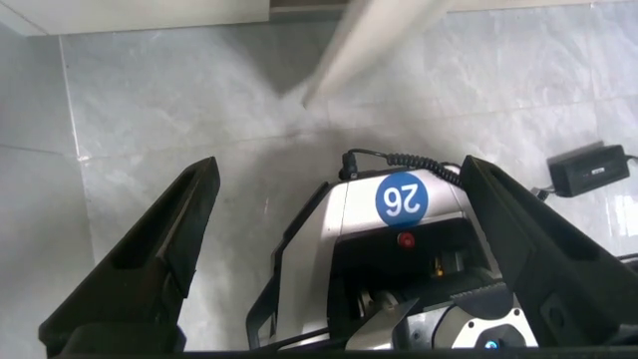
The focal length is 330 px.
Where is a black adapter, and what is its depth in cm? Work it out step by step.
Pixel: (592, 169)
Edge pixels: (584, 150), (597, 187)
Apparent size = √((597 − 584)² + (187 − 150)²) = 39 px
Real size ≈ 10.9 cm
Distance = focal length × real size / apparent size = 330 × 10.9 / 39 = 92.2 cm
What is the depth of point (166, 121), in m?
0.736
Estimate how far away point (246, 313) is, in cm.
77.8
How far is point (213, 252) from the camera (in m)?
0.763
